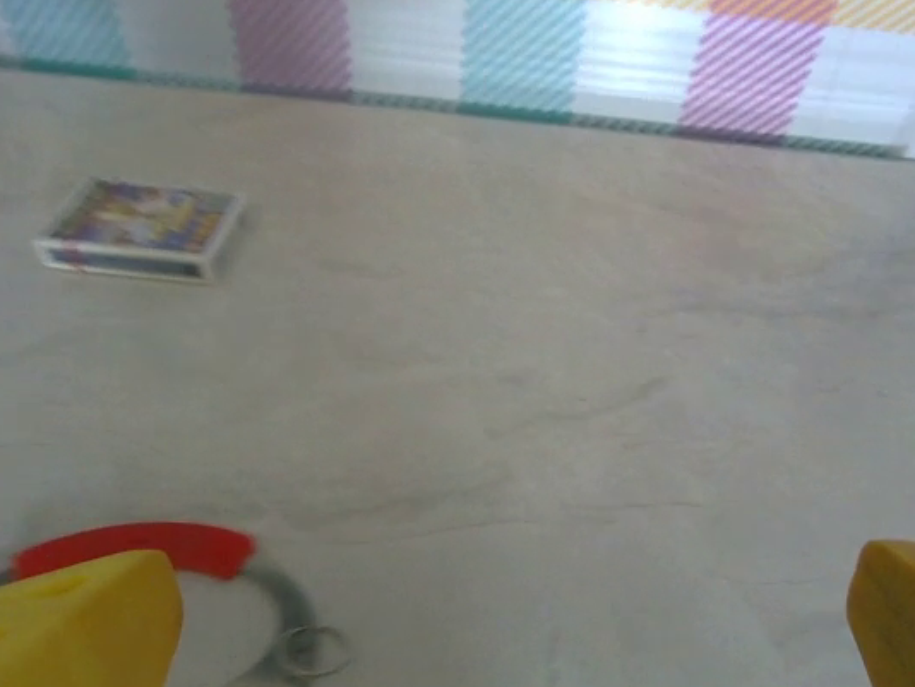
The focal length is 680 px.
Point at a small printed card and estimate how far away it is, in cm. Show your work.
Pixel: (143, 227)
Endpoints: (54, 221), (230, 239)
Size in pixels = √((230 - 54)² + (239 - 221)²) = 177 px
Actual size ≈ 8.9 cm
Distance = focal length · actual size / size in pixels = 680 · 8.9 / 177 = 34.2 cm
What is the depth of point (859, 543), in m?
0.28
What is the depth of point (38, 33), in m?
0.52
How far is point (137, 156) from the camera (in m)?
0.43
